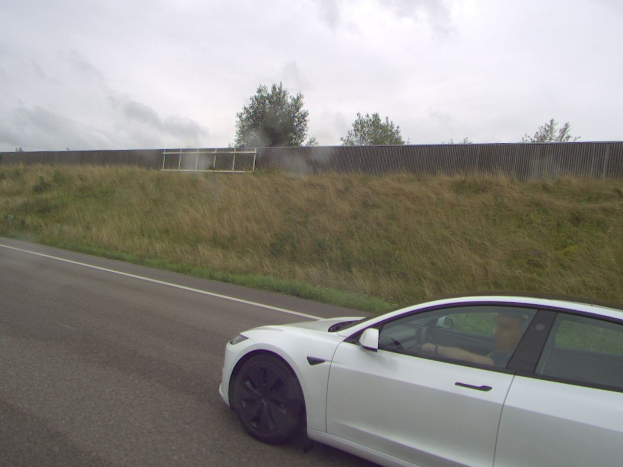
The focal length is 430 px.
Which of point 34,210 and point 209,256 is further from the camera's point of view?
point 34,210

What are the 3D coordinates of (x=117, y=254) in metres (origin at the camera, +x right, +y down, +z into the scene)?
(-10.52, 1.10, 23.31)

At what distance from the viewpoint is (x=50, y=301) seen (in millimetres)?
7905

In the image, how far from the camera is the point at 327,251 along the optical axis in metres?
19.7

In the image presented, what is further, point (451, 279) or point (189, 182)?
point (189, 182)

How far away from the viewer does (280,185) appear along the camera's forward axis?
27.6m

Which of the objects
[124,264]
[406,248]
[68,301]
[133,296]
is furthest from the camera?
[406,248]

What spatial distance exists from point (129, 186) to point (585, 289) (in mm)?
32340

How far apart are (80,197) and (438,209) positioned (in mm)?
29927

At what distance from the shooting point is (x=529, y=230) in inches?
699

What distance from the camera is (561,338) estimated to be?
243 centimetres

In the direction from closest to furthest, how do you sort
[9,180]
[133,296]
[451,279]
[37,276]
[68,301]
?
[68,301]
[133,296]
[37,276]
[451,279]
[9,180]

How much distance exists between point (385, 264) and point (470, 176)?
7.73 m

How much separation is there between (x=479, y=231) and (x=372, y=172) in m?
10.0

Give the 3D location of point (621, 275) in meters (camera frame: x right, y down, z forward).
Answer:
(10.72, 1.41, 14.64)

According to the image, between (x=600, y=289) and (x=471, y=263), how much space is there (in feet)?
14.0

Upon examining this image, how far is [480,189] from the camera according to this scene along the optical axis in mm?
21513

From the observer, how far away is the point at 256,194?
2715 cm

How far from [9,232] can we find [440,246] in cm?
2568

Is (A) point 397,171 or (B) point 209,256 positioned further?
(A) point 397,171

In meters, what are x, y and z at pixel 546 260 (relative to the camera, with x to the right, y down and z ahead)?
(8.76, 0.97, 15.80)

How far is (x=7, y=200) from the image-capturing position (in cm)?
3864

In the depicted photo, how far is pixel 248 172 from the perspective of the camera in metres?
30.6
